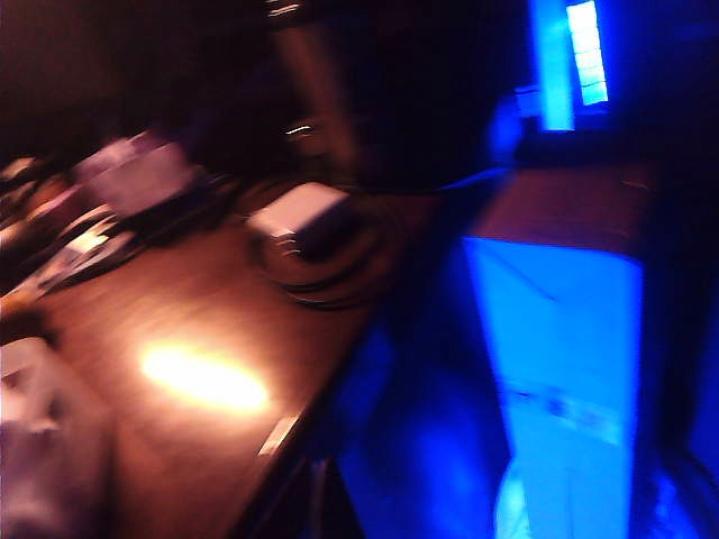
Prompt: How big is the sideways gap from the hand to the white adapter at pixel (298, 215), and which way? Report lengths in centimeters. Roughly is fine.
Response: 7 cm left

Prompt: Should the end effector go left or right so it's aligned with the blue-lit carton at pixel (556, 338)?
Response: right

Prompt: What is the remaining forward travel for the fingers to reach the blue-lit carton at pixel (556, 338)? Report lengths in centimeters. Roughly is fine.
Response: about 26 cm

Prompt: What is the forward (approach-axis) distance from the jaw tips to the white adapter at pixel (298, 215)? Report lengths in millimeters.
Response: about 408 mm

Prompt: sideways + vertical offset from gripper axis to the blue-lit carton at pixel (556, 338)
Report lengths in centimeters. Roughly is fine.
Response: 16 cm right, 18 cm down

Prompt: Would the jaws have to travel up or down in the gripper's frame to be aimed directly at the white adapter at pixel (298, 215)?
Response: down

